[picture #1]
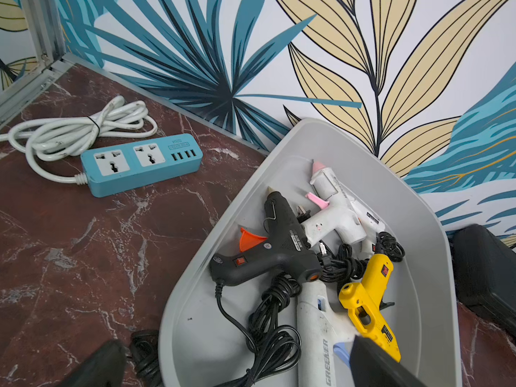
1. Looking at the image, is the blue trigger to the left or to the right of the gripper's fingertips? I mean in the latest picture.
Right
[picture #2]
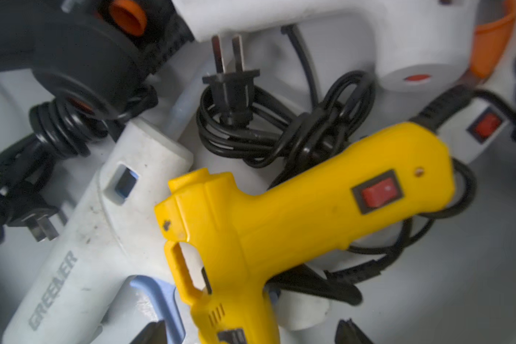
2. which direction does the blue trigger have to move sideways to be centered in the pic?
Right
